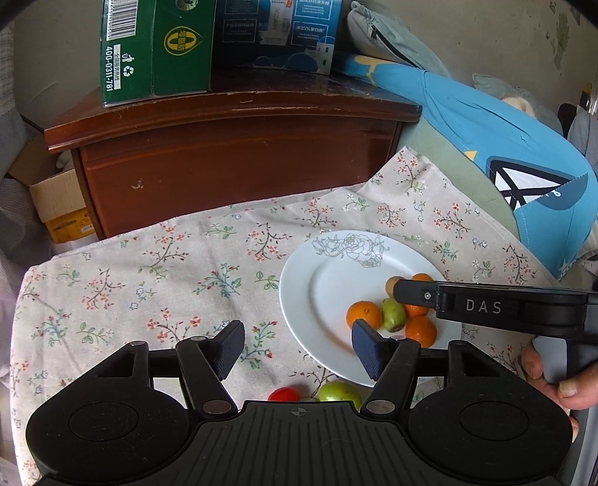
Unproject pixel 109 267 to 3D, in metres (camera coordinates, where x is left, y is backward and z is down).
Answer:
(0.219, -0.268, 0.010)

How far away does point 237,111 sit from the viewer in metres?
0.256

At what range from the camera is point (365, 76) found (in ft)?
1.410

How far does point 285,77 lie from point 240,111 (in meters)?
0.166

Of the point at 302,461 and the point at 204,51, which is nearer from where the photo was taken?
the point at 302,461

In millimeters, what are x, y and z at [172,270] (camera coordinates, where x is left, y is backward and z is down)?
(138, -280, 13)

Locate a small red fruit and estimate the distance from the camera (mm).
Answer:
(283, 393), 197 mm

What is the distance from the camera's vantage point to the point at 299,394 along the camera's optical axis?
204mm

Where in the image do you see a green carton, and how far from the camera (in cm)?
(152, 48), 17.5 cm

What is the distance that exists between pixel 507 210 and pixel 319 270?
9.80 inches

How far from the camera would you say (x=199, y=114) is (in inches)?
9.44

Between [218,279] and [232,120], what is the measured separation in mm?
173

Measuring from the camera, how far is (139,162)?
256mm

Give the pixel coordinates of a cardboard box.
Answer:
(56, 202)

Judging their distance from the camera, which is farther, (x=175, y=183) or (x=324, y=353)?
(x=175, y=183)

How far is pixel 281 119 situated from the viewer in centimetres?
29.8

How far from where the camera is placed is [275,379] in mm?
217

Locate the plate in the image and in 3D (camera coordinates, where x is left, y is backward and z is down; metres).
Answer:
(329, 298), at (-0.030, -0.282, 0.041)

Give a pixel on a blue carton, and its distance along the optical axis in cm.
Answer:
[276,33], 38.8 cm

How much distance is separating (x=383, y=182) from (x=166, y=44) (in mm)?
353

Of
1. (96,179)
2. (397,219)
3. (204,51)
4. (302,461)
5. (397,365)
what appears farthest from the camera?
(397,219)

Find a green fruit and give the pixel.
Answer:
(339, 391)

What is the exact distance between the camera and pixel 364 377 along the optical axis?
21.5 centimetres
